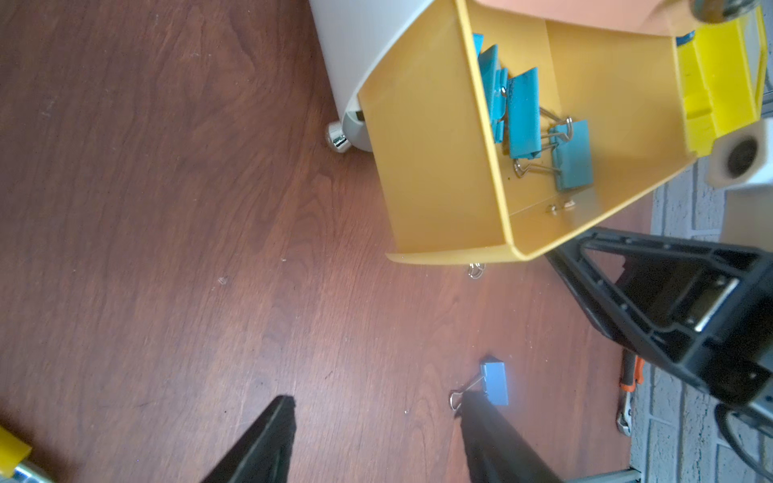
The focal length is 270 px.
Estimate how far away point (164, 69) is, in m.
0.182
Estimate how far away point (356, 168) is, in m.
0.253
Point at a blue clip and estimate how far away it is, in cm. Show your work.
Location: (573, 165)
Endpoints: (552, 157), (590, 153)
Apparent size = √((590 − 552)² + (157 − 153)²) = 38 px
Real size ≈ 3.0 cm
Distance from the camera = focal length × real size ÷ apparent size = 270 × 3.0 ÷ 38 = 21.3 cm
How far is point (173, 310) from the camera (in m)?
0.183
